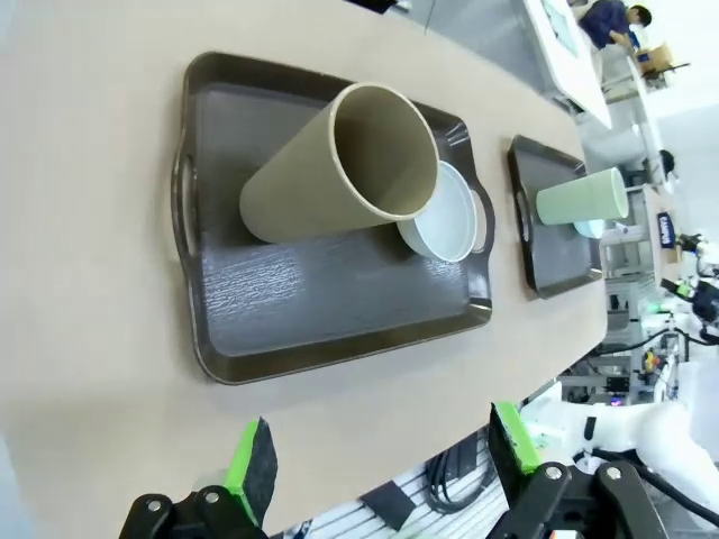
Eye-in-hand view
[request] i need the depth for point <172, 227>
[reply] about 11.9 in
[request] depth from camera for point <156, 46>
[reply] about 11.7 in
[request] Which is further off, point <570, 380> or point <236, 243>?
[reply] point <570, 380>
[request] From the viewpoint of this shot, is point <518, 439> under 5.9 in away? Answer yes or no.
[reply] yes
